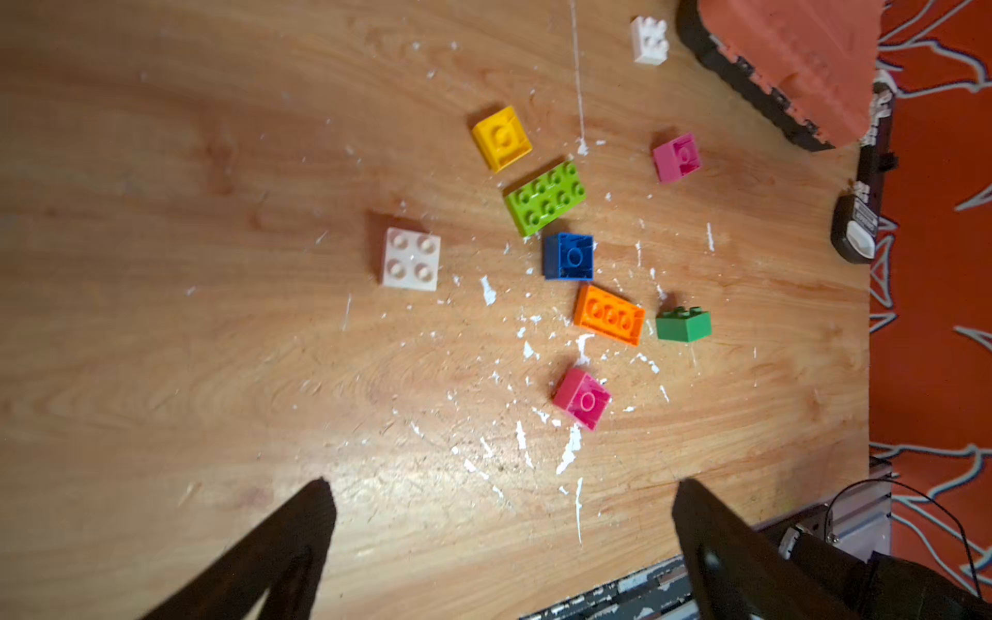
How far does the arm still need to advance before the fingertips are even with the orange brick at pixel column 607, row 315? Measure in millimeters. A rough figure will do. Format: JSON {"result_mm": 185}
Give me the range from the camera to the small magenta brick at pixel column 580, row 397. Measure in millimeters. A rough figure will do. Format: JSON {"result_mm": 259}
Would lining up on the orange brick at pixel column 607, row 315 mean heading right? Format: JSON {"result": true}
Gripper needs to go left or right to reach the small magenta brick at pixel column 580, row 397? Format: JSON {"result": "right"}
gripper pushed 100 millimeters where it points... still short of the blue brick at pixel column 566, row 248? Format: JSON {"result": true}
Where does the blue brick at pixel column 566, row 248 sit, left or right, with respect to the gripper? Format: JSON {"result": "right"}
